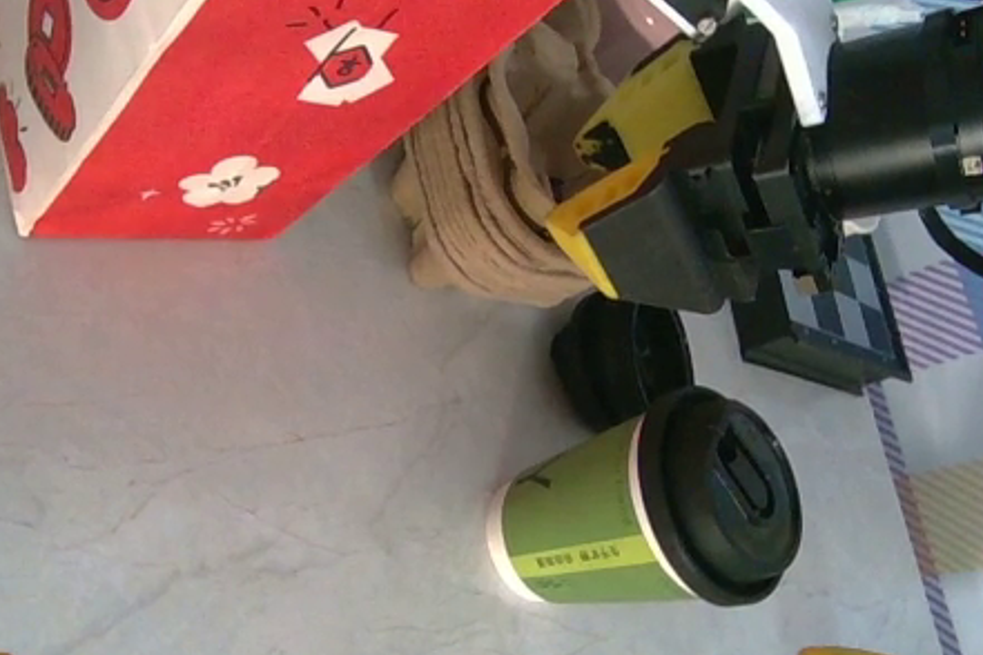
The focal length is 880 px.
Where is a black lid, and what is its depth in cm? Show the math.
Location: (714, 473)
Edge pixels: (685, 390), (756, 601)
Apparent span = √((756 - 685)² + (601 - 390)²) = 223 px
Real span ≈ 8.6 cm
Depth = focal length · real span / apparent span = 880 · 8.6 / 223 = 33.9 cm
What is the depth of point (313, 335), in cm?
38.8
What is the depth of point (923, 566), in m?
0.76
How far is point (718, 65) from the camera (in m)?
0.31
